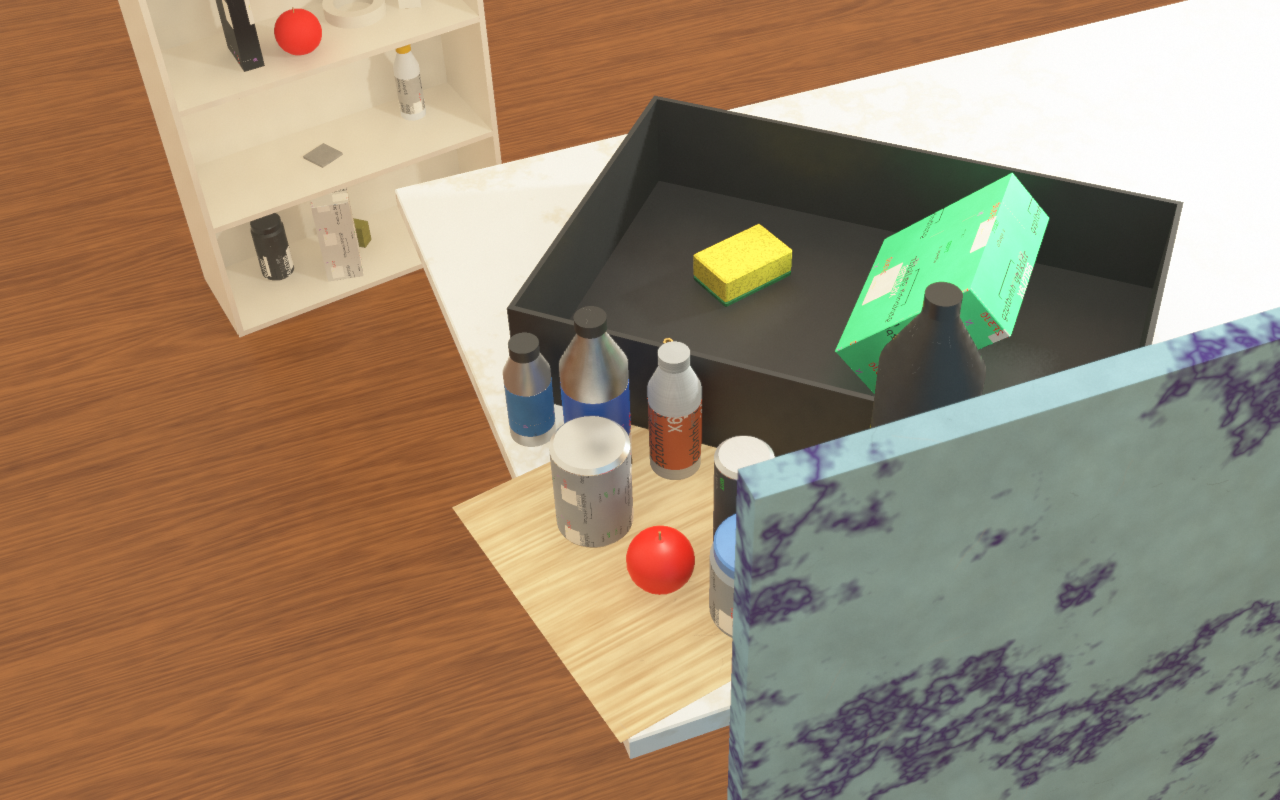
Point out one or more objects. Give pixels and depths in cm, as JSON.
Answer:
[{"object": "bottle", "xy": [674, 414], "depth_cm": 136.6}, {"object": "can", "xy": [592, 481], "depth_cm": 130.2}]

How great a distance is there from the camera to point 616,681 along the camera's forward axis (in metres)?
1.267

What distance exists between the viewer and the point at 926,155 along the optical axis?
63.18 inches

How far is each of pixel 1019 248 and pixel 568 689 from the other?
1.115 m

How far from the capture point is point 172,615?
2.373 m

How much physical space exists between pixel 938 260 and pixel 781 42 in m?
2.222

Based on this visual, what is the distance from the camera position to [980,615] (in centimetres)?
79.5

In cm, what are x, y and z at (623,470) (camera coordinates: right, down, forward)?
(-1.5, 6.4, 131.6)

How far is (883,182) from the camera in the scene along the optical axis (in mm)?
1651

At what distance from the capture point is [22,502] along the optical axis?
100.67 inches

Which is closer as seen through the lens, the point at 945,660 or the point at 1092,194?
the point at 945,660

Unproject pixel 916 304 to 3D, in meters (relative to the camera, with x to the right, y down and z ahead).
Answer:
(0.271, -0.094, 1.425)

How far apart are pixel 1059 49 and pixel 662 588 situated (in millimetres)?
1074

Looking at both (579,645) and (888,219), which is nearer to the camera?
(579,645)

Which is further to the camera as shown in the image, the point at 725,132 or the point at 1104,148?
the point at 1104,148

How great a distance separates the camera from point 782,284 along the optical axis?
163.2 centimetres

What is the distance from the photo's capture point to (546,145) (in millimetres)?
3280

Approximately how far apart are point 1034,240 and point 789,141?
0.325 m
